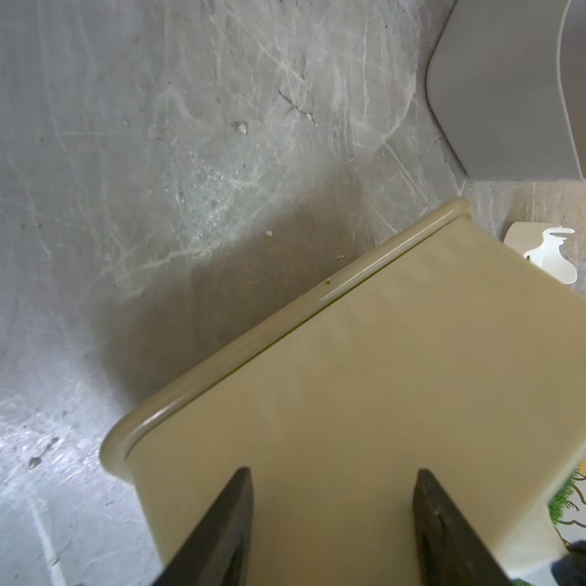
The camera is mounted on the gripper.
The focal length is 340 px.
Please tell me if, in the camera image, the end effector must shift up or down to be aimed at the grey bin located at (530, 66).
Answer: up
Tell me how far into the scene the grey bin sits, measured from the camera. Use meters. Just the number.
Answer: 0.187
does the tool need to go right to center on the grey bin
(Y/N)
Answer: Y
